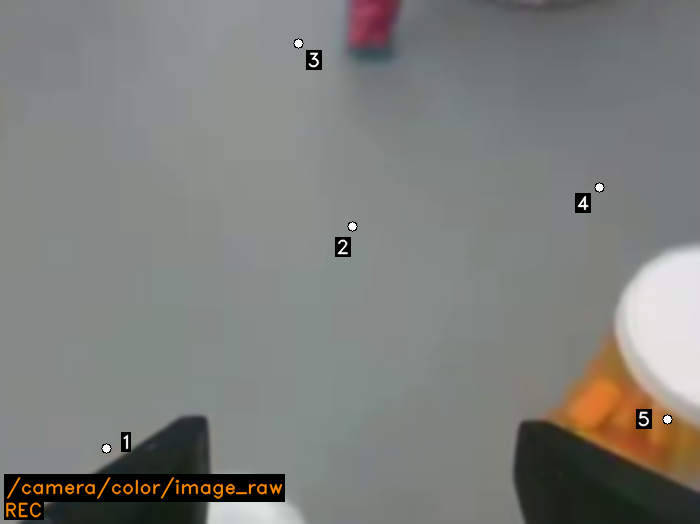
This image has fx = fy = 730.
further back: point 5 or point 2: Point 2.
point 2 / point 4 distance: 3.6 in.
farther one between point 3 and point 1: Point 3.
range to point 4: 10.7 in.
